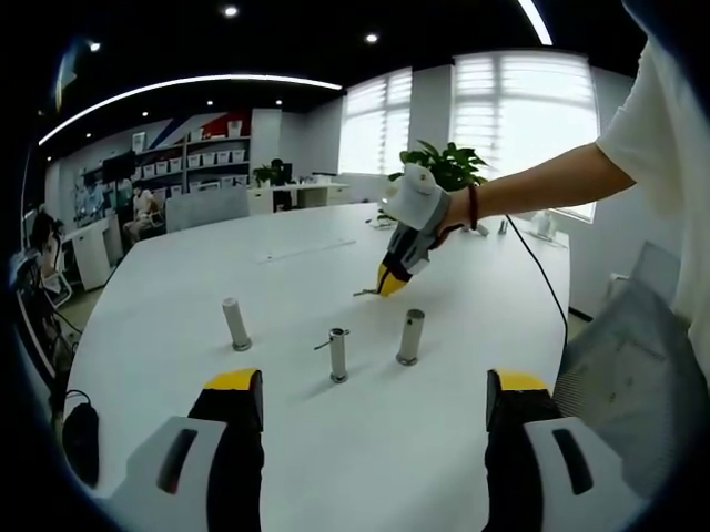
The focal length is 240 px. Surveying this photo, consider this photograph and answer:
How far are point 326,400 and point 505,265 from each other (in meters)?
0.579

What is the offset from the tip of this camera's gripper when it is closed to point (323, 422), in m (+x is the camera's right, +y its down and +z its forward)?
(-0.047, 0.078, 0.059)

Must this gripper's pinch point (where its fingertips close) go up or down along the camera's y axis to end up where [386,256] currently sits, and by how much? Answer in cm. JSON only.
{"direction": "up", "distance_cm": 8.0}

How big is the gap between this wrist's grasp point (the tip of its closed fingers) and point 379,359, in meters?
0.149

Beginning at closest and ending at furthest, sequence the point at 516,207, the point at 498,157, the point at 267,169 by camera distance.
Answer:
the point at 516,207 → the point at 498,157 → the point at 267,169

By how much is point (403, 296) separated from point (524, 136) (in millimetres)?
2453

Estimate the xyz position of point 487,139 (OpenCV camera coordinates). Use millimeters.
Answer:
(1271, -1442, 2056)

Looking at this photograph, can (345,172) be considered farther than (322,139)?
No

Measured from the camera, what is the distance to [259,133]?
413.0 cm

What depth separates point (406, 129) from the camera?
9.474 feet

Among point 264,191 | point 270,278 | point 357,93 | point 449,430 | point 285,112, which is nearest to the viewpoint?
point 449,430

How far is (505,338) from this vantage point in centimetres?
29.2

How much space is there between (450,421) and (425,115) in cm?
324.8

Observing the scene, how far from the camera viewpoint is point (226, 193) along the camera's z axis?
911 mm

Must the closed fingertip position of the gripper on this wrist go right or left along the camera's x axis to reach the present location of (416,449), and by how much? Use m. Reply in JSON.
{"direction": "right", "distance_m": 0.034}

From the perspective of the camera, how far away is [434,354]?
10.56 inches

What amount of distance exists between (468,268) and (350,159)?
157.76 inches

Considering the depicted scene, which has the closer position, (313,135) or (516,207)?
(516,207)

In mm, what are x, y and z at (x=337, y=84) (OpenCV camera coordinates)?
(-618, -3378, 3253)

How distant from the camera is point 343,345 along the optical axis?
0.686 ft

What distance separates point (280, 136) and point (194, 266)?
5.391 m

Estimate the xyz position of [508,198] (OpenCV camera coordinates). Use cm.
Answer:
(17.1, -8.9, 24.8)

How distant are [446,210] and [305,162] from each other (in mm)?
5622

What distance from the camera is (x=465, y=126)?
2.205m

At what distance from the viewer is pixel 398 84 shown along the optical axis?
2743 mm

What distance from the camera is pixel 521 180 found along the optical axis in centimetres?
23.2

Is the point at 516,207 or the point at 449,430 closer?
the point at 449,430
